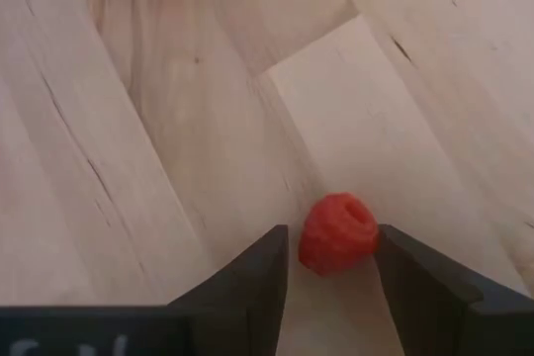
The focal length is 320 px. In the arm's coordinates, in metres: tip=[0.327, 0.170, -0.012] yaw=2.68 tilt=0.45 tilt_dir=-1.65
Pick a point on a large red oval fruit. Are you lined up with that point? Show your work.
Large red oval fruit: at (339, 237)
Going straight down, the gripper lands at: (337, 235)
Gap right in the image ~ 0.002 m
Gap up in the image ~ 0.001 m
Image right, in the arm's axes = (cos(yaw), sin(yaw)) = (cos(2.68), sin(2.68)) = (-0.895, 0.445)
Image up, in the arm's axes = (-sin(yaw), cos(yaw)) = (-0.445, -0.895)
Move = gap right * image right + gap up * image up = 0.002 * (-0.895, 0.445) + 0.001 * (-0.445, -0.895) = (-0.002, 0.000) m
New position = tip + move = (0.327, 0.170) + (-0.002, 0.000) = (0.325, 0.170) m
Length of the move = sqrt((-0.002)**2 + 0.000**2) = 0.002 m
Lined up (within 0.02 m)? 0.002 < 0.02, so yes
